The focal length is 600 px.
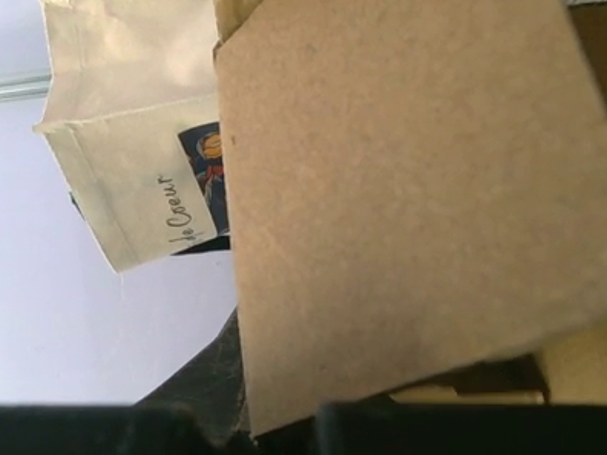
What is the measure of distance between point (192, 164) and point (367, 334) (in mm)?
476

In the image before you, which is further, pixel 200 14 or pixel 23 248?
pixel 23 248

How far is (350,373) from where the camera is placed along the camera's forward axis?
3.08 inches

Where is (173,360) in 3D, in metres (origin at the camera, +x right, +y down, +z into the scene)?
(-0.175, 0.180, 0.801)

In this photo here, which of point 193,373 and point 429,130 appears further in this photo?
point 193,373

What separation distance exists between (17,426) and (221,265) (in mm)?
805

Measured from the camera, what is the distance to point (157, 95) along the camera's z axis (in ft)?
1.63

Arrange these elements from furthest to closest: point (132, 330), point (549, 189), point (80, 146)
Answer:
1. point (132, 330)
2. point (80, 146)
3. point (549, 189)

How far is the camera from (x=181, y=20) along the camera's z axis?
0.53m

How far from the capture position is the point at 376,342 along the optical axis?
0.08m

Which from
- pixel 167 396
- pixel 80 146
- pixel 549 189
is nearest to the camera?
pixel 549 189

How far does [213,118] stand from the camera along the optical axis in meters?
0.52

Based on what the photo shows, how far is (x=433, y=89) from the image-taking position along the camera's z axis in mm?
74

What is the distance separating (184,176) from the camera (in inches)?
21.13

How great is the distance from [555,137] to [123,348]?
2.646 ft

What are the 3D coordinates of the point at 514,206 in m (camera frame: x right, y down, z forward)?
(0.022, -0.002, 0.065)

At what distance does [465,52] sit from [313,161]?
0.088ft

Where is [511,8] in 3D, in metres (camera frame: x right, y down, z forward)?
(0.023, -0.024, 0.067)

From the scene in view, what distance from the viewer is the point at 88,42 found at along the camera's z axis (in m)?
0.53

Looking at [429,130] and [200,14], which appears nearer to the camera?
[429,130]

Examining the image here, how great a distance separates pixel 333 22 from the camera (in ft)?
0.28

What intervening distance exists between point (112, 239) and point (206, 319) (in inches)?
12.10

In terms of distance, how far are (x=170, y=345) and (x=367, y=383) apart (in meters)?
0.77
